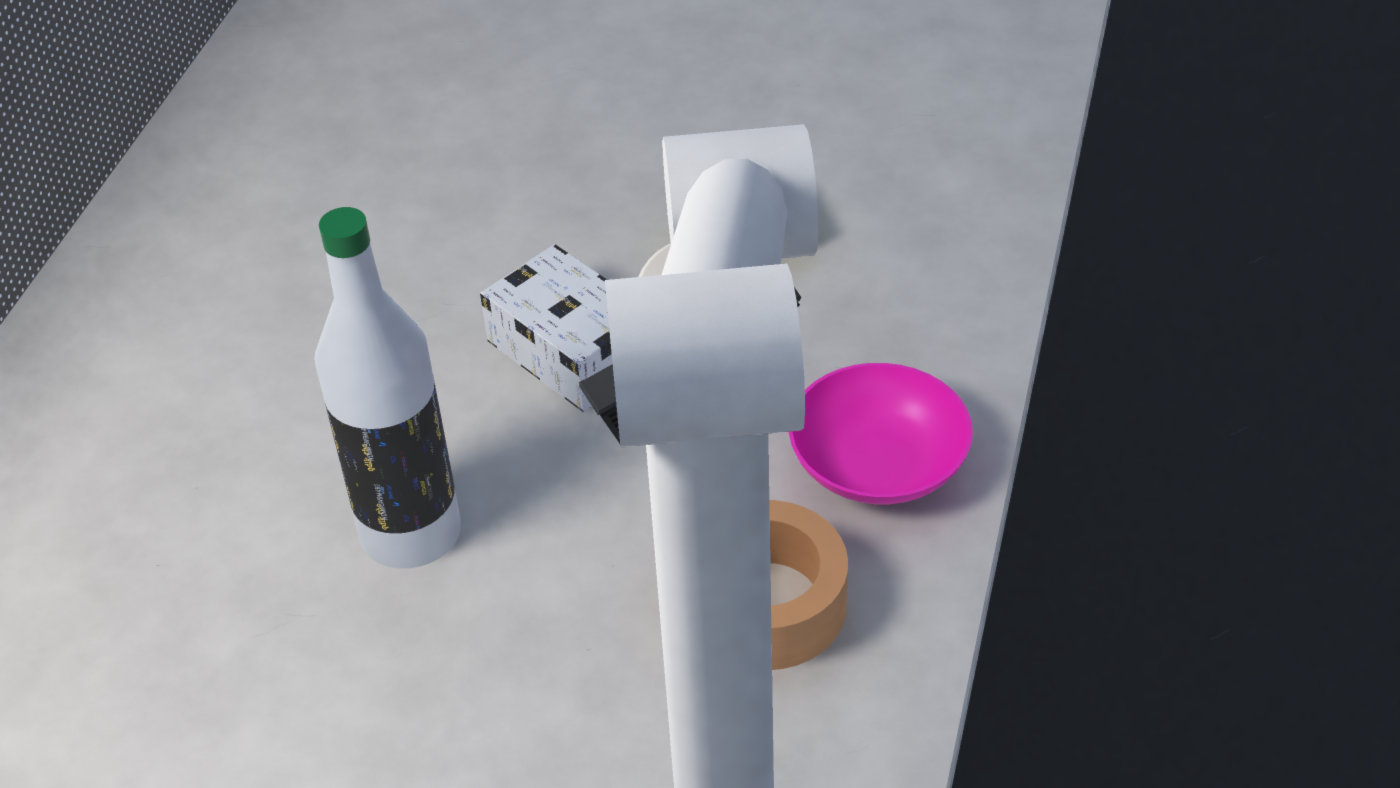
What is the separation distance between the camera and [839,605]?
4.387ft

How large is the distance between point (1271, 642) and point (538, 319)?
112.4 cm

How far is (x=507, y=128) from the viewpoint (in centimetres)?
177.1

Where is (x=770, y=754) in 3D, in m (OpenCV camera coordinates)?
(0.030, 0.153, 0.821)

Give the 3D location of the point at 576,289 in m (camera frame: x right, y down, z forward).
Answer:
(-0.098, -0.083, 1.535)

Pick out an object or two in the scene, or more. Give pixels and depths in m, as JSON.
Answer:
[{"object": "box", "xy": [551, 321], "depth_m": 1.511}]

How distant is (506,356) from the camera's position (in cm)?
156.5

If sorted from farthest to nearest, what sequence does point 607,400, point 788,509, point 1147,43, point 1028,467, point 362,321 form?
point 1147,43 → point 1028,467 → point 788,509 → point 362,321 → point 607,400

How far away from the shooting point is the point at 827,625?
52.52 inches

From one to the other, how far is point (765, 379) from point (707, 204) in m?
0.148

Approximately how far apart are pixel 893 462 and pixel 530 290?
1.047ft

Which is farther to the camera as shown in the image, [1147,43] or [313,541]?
[1147,43]

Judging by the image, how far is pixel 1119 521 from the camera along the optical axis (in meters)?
2.371

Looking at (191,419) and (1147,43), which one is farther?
(1147,43)

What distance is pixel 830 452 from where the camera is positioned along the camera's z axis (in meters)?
1.474

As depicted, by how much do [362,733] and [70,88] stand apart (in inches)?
26.52

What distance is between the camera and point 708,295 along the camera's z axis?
64.3cm

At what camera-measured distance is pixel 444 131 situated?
1.771 meters
